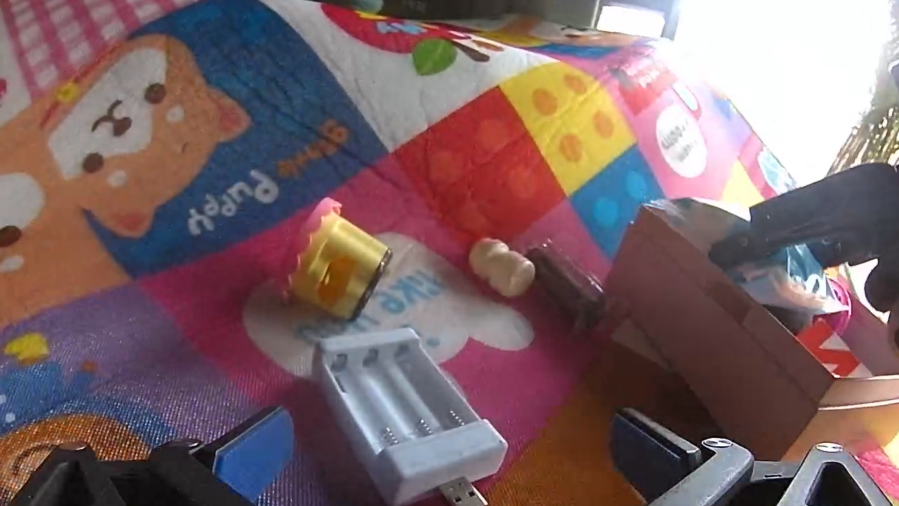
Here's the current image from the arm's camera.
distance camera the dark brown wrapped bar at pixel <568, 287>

About 12.2 inches

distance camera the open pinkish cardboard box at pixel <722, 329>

About 10.1 inches

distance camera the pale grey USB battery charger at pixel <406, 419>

About 7.9 inches

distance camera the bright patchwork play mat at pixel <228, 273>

About 10.3 inches

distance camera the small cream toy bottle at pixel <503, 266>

About 12.3 inches

